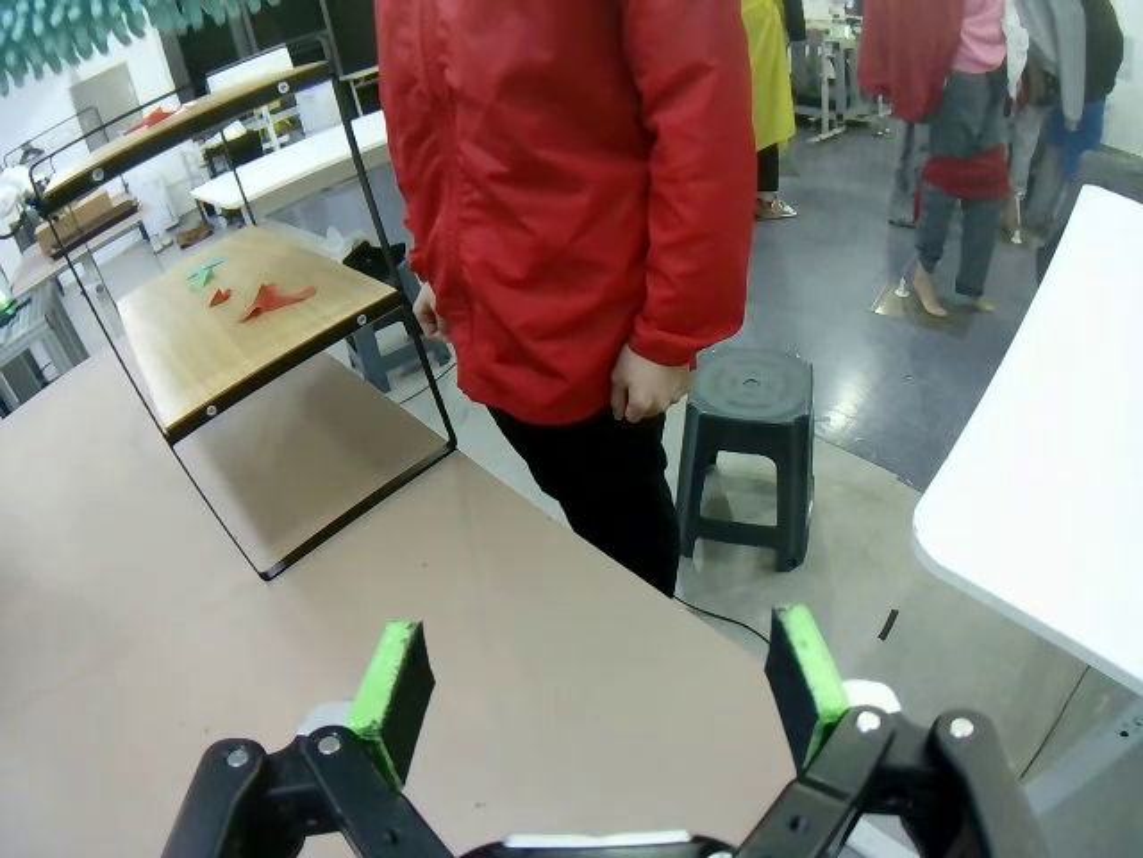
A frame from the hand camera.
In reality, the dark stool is 0.3 metres wide.
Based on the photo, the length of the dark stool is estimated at 0.4 metres.
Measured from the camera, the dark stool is 1.3 metres away.
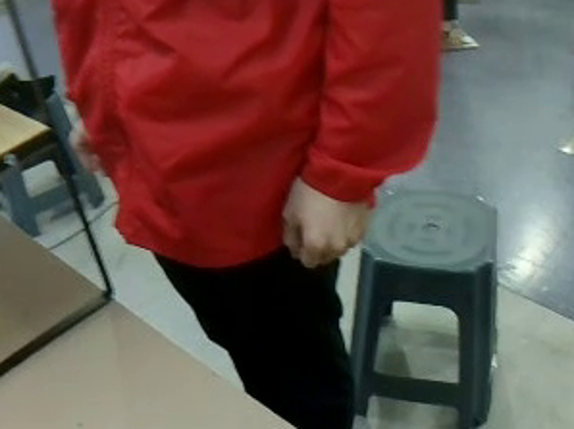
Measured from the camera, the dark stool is 1.3 metres away.
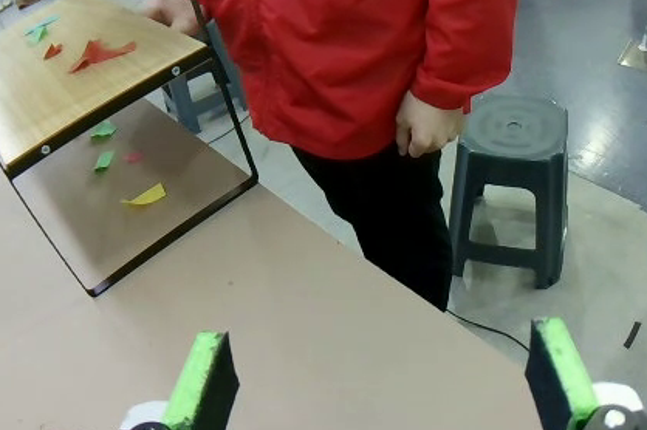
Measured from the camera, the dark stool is 1.3 metres away.
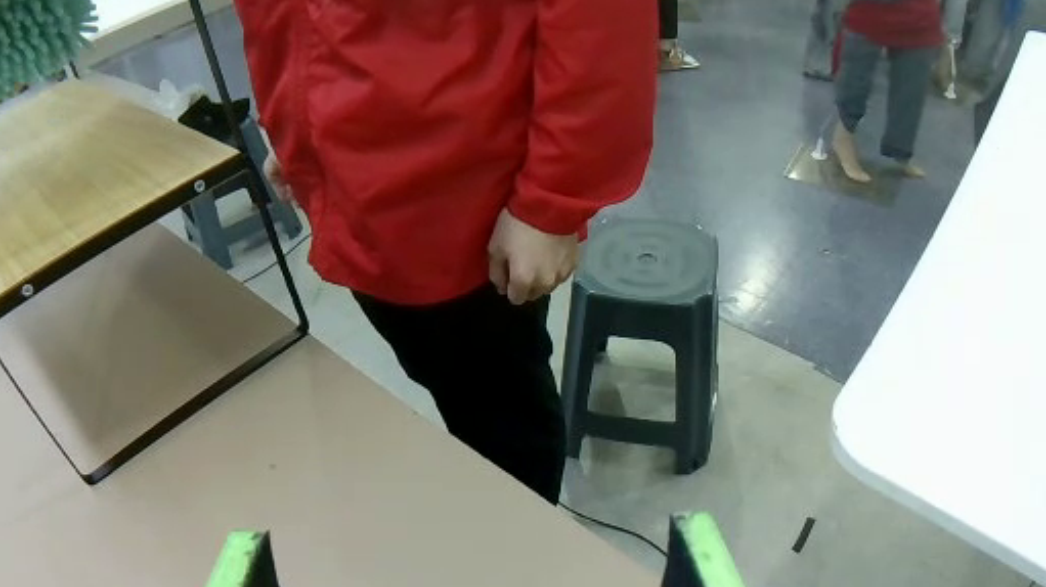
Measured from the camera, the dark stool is 1.3 metres away.
